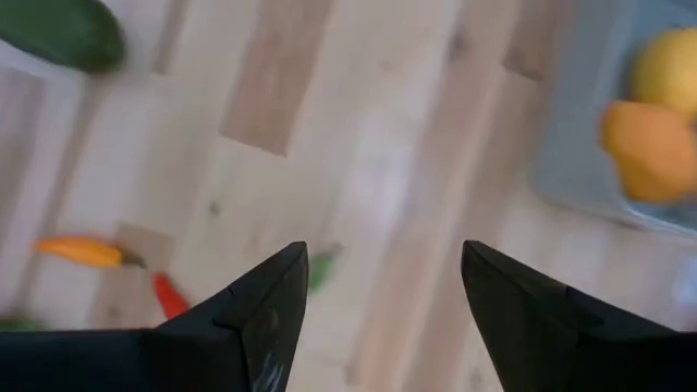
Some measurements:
The cucumber has a depth from the camera of 19 centimetres.
In gripper coordinates, the vertical delta from the gripper's pointing axis to the cucumber is 7 centimetres up.
To line the gripper up with the cucumber, it needs to move 17 centimetres left.
